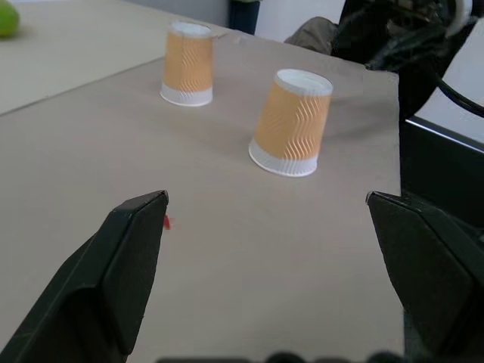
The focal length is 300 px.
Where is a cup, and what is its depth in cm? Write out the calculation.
Pixel: (284, 147)
Endpoints: (279, 174), (300, 71)
Size in pixels = sqrt((300 - 279)^2 + (174 - 71)^2) = 105 px
True size: about 10.0 cm
Depth = focal length * true size / size in pixels = 300 * 10.0 / 105 = 28.6 cm
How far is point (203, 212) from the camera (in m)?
0.235
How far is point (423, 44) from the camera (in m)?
0.284
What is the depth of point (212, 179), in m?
0.269
